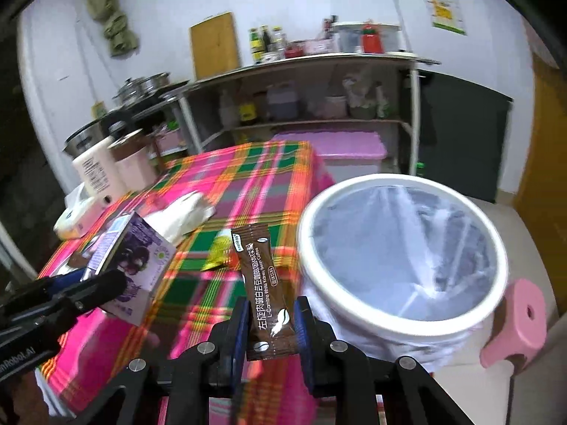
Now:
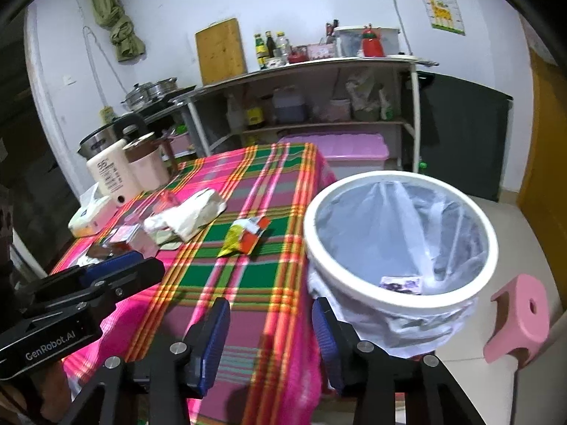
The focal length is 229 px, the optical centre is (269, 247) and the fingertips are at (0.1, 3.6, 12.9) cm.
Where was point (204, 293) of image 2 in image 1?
[187, 312]
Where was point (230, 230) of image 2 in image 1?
[216, 242]
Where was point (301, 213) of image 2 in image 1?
[295, 221]
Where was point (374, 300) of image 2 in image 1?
[377, 326]
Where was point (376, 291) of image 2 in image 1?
[379, 317]
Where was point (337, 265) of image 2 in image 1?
[336, 285]
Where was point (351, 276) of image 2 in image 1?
[352, 298]
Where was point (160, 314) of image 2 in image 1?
[144, 331]
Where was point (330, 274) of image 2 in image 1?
[328, 295]
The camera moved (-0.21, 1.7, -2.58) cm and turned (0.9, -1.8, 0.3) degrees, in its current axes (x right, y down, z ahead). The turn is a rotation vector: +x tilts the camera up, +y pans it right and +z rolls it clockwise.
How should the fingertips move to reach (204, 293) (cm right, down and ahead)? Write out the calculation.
Same point in image 1: (187, 312)
Lens distortion: too large to triangulate
Estimated depth ≈ 22.7 cm
Right of the camera ≈ -6.7 cm
Down from the camera ≈ 4.7 cm
From the fingertips = (right, down, depth) - fingertips = (-6.7, 4.7, 22.7) - (0.1, 3.6, 12.9) = (-6.8, 1.1, 9.8) cm
Between the fingers? no
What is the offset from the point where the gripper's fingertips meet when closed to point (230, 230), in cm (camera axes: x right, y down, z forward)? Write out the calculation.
Same point in image 1: (216, 242)
Lens distortion: small
With the camera's turn undone = (216, 242) rotated by (-0.9, 1.8, -0.3) degrees = (224, 246)
Disparity in y = 246 - 230 = 16 px
Pixels from centre = 246 - 247 = -1 px
Depth = (focal length * move down - pixels from centre * move ahead) / disparity = (229 * 1.7 - (-1) * (-2.58)) / 16 = (389.3 - 2.58) / 16 = 386.72 / 16 = 24.2 cm
Right of the camera = (x - centre x) * depth / focal length = (230 - 269) * 24.2 / 229 = -4.1 cm
Down from the camera = (y - centre y) * depth / focal length = (230 - 247) * 24.2 / 229 = -1.8 cm
From the fingertips = (right, down, depth) - fingertips = (-4.1, -1.8, 24.2) - (0.1, 3.6, 12.9) = (-4.2, -5.4, 11.3) cm
Between the fingers? no
